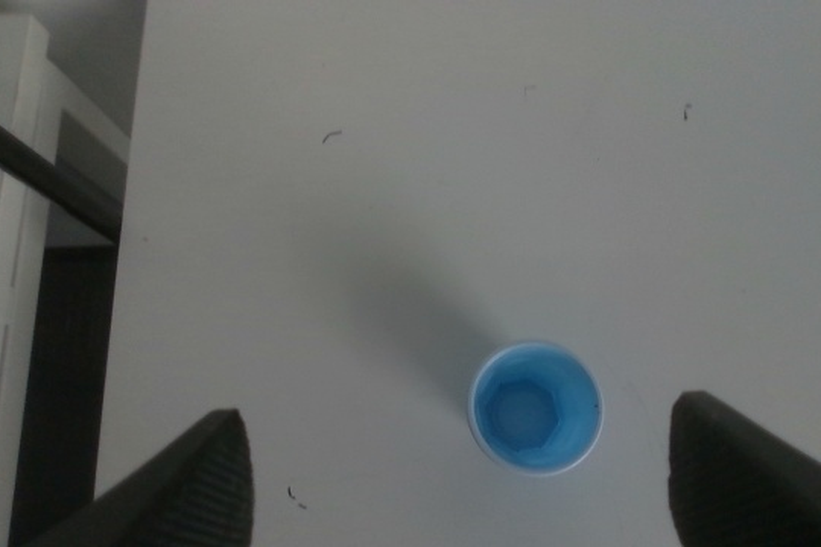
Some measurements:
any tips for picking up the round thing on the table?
Close gently on its opposite sides and keep it upright, since it looks light and may deform if squeezed hard.
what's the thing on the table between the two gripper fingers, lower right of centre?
It's a small blue cup with a pale rim, seen from above.
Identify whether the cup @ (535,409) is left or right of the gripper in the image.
I'd say right.
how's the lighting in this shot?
Dim, with a soft shadow on the table
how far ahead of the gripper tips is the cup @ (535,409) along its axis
Roughly 10.5 inches ahead of the tips.
